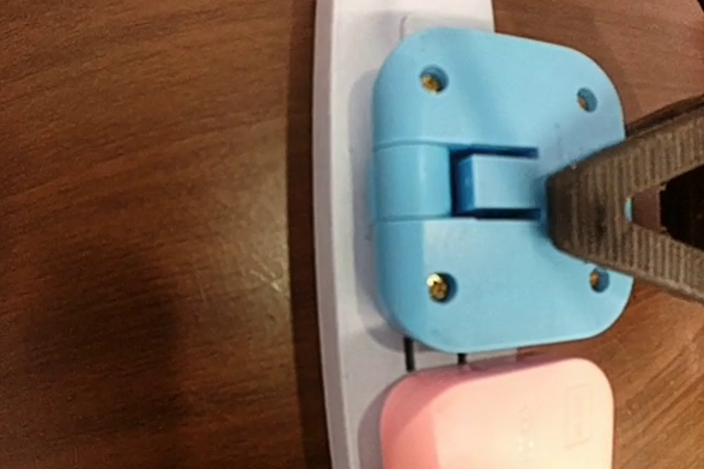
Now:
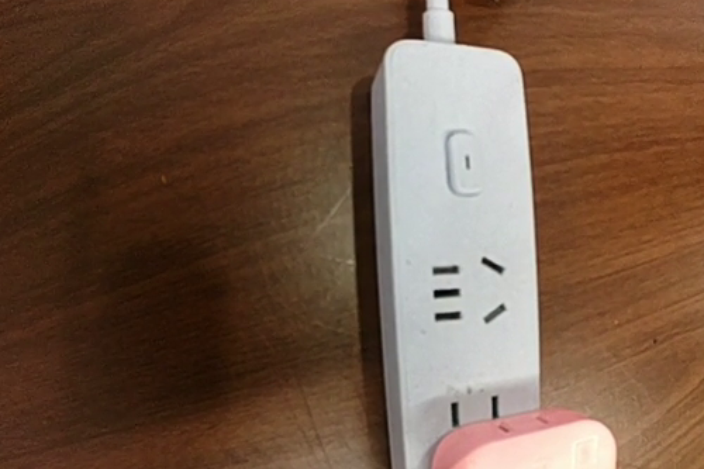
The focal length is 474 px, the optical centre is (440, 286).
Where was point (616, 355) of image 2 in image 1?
hidden
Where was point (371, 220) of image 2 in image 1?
[307, 127]
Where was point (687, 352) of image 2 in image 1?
[669, 314]
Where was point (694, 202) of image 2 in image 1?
hidden
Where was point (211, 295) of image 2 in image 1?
[110, 208]
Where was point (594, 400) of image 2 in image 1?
hidden
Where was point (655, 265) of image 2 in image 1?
hidden
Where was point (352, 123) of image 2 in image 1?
[293, 22]
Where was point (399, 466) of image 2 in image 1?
[337, 429]
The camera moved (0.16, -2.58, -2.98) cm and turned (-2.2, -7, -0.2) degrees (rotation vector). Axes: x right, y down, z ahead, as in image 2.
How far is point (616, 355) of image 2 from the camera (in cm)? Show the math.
Match in image 1: hidden, so can't triangulate
Depth ≈ 18.5 cm
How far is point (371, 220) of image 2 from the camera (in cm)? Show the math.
Match in image 1: (307, 127)
Lens distortion: too large to triangulate
Depth ≈ 15.0 cm
